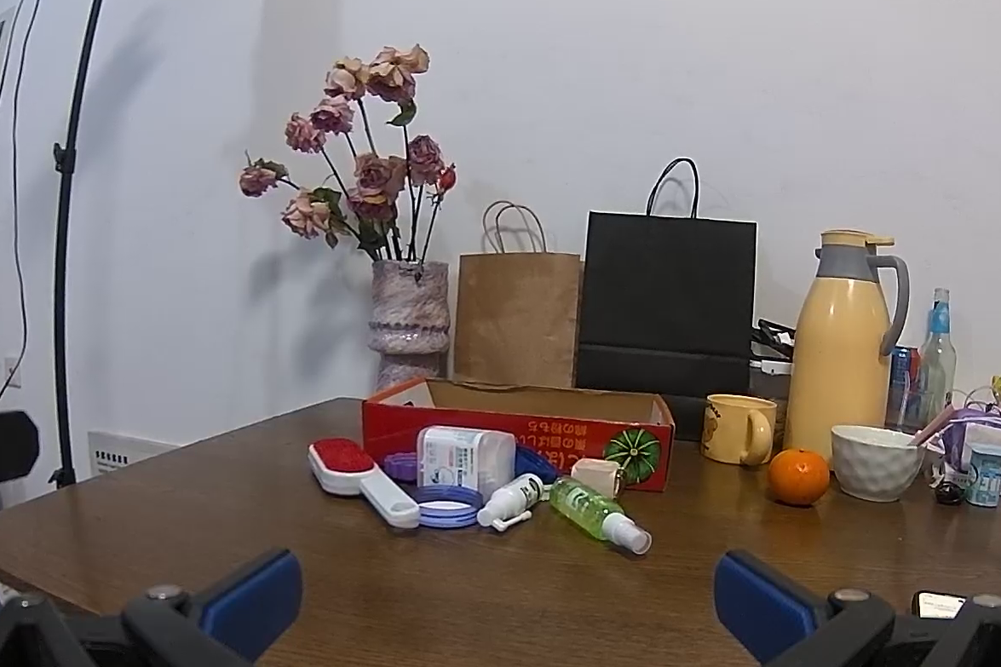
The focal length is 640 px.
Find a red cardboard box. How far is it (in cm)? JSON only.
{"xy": [567, 426], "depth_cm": 63.9}
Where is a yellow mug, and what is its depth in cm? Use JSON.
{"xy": [738, 426], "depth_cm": 75.9}
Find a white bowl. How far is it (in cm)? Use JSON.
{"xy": [875, 464], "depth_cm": 59.7}
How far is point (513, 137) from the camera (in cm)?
101.4
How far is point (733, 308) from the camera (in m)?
0.86
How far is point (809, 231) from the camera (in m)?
0.93
